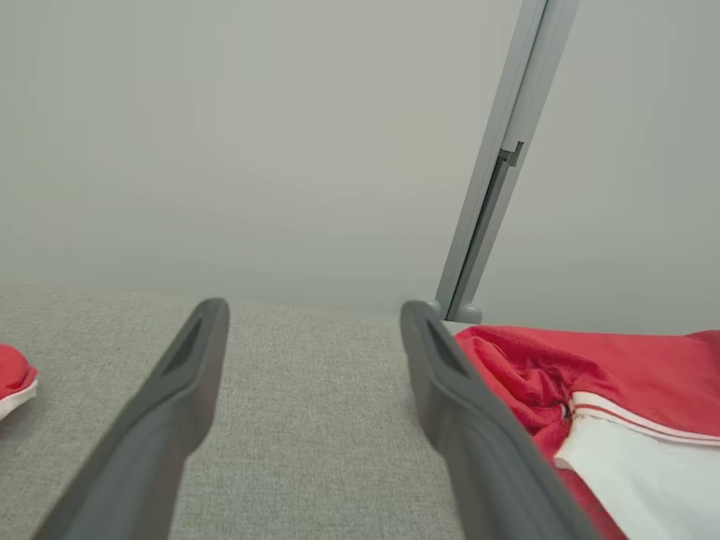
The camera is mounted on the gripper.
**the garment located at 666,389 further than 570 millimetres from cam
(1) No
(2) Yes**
1

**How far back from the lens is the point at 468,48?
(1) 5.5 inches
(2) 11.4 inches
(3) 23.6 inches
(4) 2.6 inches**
3

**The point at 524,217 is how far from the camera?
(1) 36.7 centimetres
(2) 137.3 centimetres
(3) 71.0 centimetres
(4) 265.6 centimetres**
3

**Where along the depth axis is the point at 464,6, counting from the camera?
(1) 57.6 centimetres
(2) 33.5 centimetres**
1

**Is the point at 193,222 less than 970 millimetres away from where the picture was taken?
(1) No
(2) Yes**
2

